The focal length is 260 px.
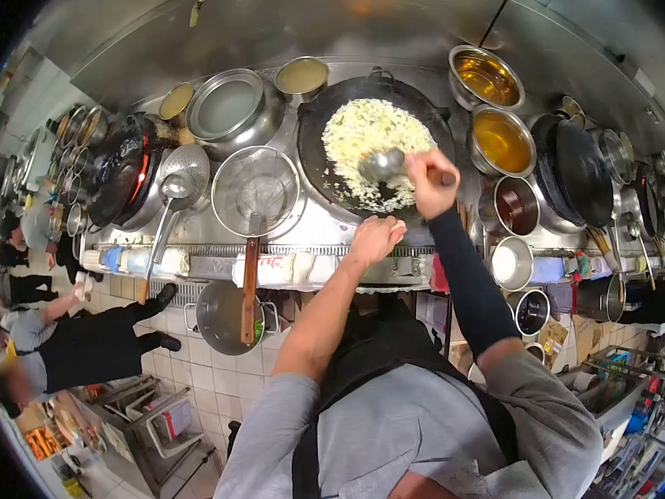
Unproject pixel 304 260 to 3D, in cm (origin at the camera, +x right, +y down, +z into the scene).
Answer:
(-7.8, 2.9, 70.8)

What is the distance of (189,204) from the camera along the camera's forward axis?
0.844 m

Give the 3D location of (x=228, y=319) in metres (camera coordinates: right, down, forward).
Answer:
(-0.459, 0.301, 1.024)

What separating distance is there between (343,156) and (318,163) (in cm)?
8.3

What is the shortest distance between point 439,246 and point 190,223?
881 millimetres

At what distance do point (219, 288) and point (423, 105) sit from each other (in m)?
1.077

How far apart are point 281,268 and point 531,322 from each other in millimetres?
835

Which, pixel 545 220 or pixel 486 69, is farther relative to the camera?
pixel 545 220

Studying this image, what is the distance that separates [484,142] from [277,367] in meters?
0.874

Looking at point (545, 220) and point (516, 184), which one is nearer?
point (516, 184)

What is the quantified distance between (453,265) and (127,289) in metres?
2.304

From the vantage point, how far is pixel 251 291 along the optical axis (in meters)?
0.698

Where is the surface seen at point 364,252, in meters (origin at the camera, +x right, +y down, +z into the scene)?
(0.070, 0.006, 0.555)

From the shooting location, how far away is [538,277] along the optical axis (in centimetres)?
70.2

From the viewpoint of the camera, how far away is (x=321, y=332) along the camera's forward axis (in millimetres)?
411

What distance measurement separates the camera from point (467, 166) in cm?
81.5

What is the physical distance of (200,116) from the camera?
30.83 inches

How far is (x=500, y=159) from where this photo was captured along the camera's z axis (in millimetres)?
715

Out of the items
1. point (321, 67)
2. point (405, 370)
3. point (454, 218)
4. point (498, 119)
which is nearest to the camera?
point (405, 370)

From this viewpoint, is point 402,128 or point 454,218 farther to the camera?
point 402,128

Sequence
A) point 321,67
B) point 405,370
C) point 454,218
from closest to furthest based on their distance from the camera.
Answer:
1. point 405,370
2. point 454,218
3. point 321,67

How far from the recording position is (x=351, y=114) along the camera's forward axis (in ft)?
2.353

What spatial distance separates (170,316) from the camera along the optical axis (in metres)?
1.561
